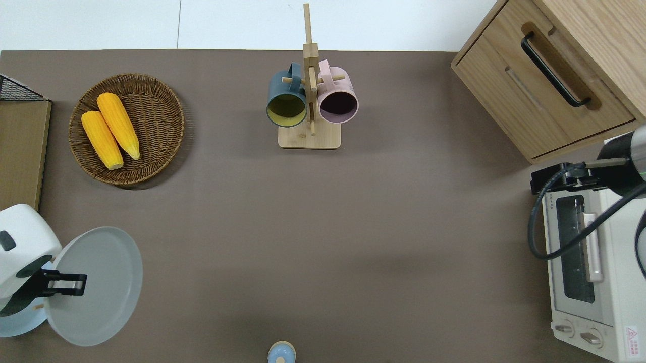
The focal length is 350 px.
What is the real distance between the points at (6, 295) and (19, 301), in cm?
4.6
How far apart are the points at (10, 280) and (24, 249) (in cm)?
3.0
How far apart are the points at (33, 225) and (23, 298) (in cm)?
9.5
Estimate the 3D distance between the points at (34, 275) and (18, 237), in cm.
7.5
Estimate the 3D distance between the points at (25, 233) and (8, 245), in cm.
1.7
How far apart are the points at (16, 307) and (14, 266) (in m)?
0.084
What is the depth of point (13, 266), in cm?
34.0
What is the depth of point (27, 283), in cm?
38.7
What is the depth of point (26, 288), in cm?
38.7
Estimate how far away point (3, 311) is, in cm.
37.4
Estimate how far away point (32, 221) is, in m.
0.361
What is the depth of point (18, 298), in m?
0.380
